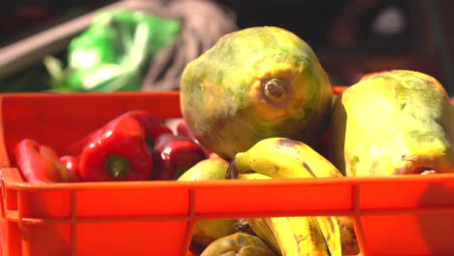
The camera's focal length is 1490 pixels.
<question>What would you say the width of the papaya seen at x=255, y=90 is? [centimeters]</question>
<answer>13.2 cm.</answer>
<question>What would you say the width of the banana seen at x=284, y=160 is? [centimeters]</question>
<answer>3.3 cm.</answer>
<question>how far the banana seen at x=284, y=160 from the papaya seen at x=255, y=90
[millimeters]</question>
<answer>104 mm.</answer>
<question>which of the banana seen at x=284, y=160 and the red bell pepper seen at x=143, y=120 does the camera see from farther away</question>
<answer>The red bell pepper.</answer>
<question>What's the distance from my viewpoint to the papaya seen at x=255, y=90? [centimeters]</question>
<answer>130.3 cm.</answer>
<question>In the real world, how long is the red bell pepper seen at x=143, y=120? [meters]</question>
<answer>0.106 m.</answer>
